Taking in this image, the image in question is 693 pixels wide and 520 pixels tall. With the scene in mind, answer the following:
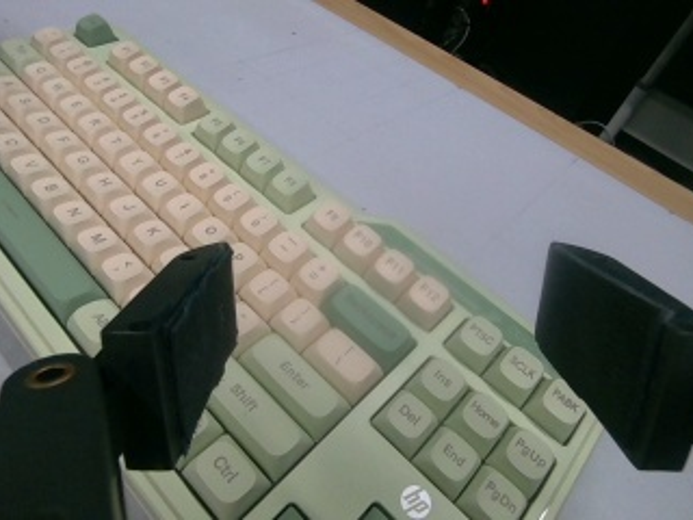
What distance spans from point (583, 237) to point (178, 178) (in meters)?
0.253

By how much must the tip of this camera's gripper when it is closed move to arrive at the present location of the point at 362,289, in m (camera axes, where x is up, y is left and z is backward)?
(-0.006, 0.003, -0.088)

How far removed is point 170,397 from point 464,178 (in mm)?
290

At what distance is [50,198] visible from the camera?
0.200 m

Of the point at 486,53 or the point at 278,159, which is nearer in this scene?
the point at 278,159

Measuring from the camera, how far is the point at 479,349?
0.183 m

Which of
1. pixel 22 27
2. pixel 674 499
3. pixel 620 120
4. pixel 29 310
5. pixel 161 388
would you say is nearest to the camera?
pixel 161 388

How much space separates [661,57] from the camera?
1.307 metres

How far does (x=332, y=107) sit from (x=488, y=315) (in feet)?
0.711

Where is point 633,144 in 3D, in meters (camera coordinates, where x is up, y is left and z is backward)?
(0.361, -0.893, -1.449)

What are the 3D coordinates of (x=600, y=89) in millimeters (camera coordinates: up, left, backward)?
(536, -802, -1468)

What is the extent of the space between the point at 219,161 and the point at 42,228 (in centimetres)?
8.5

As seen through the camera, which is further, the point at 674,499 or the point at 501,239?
the point at 501,239

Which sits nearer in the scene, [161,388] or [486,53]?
[161,388]

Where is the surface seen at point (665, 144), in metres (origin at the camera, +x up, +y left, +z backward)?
(0.349, -0.961, -1.399)

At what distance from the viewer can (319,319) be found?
18.4 cm

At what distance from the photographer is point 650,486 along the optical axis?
0.661 feet

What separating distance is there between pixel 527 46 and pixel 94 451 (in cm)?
183.5

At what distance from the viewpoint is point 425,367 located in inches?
6.96

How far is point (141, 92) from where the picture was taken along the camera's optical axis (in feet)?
0.869

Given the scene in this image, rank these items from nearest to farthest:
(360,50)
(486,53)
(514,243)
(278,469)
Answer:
(278,469) < (514,243) < (360,50) < (486,53)

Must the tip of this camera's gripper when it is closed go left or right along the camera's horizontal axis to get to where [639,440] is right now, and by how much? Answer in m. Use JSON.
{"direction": "right", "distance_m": 0.036}

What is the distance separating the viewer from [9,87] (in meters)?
0.243

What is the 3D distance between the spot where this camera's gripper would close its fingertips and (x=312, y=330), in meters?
0.075

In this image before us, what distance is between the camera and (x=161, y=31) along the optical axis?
37.6 centimetres

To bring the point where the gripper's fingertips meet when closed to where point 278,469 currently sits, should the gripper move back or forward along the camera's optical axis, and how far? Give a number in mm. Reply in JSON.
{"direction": "forward", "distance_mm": 37}

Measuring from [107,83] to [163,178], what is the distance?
0.081m
